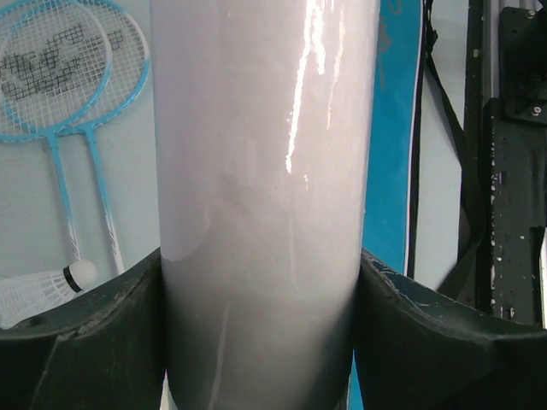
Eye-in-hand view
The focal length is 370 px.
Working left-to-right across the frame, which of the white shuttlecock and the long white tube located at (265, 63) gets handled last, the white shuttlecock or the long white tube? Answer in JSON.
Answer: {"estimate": "the long white tube"}
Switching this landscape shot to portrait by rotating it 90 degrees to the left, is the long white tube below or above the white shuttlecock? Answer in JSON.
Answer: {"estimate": "above"}
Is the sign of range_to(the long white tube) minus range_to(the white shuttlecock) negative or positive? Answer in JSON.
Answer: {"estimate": "negative"}
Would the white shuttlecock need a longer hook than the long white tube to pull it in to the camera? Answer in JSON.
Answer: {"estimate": "yes"}
